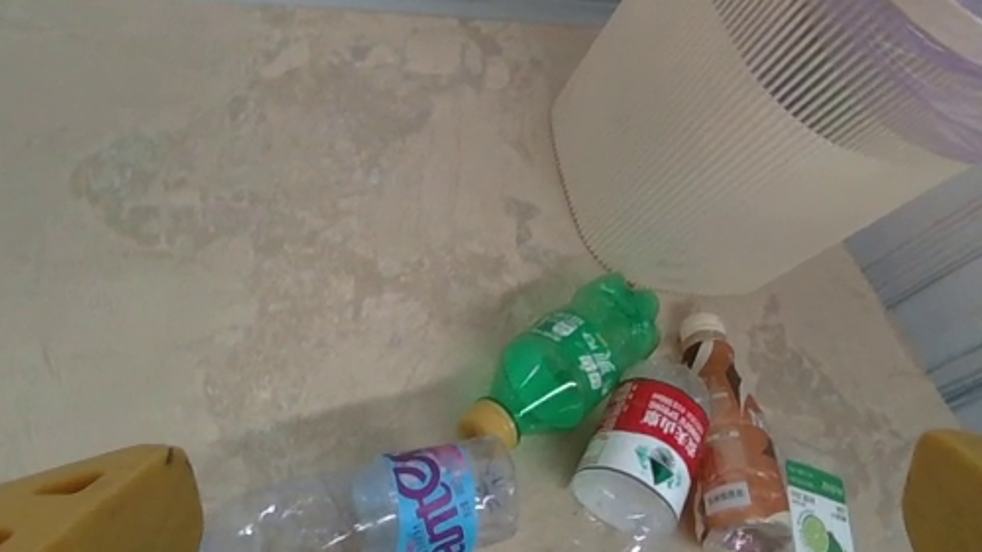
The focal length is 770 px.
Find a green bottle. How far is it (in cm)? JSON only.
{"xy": [560, 368], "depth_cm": 43.3}
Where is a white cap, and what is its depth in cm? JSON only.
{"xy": [696, 323], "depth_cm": 56.0}
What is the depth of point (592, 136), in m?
0.570
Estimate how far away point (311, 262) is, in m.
0.456
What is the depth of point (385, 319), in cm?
45.9
